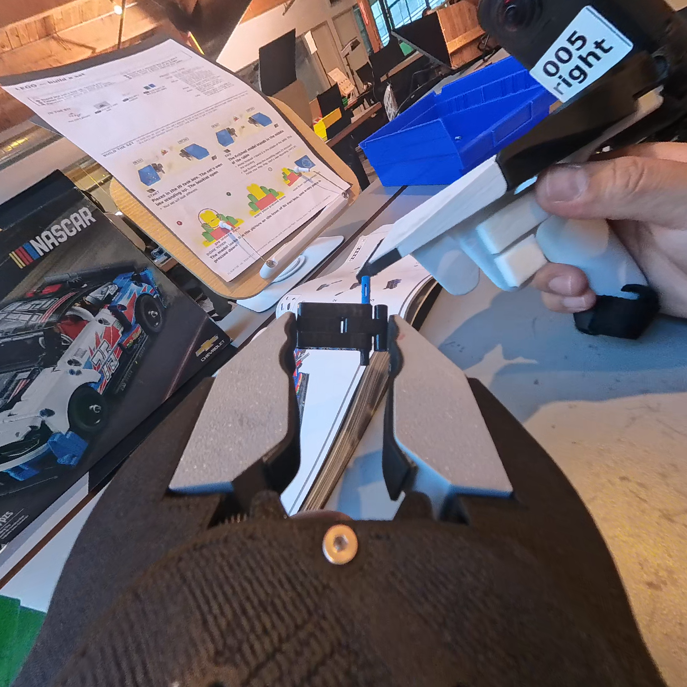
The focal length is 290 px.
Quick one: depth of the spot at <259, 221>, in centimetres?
43.5 cm.
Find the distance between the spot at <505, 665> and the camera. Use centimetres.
3.8 cm.
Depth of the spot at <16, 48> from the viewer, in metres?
4.008 m.
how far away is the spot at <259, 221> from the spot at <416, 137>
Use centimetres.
29.3 cm.
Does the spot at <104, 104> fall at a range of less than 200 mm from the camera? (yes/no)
No.
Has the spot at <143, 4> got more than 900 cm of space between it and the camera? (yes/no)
No.
